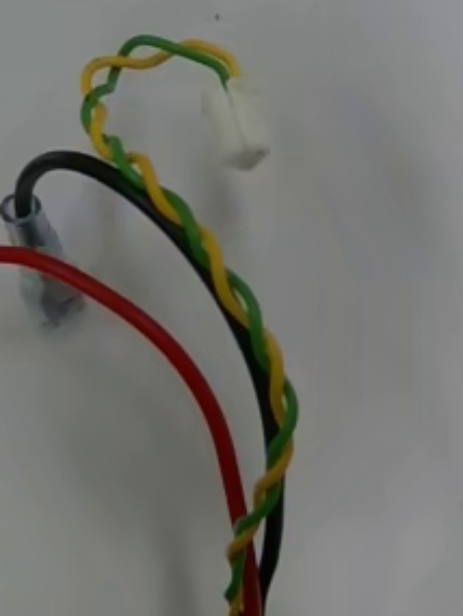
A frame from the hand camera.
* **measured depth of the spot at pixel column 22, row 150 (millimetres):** 113
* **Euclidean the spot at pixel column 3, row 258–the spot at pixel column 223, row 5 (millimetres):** 44
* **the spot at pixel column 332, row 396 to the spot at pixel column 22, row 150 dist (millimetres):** 54
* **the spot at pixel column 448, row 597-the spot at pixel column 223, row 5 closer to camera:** spot at pixel column 223, row 5
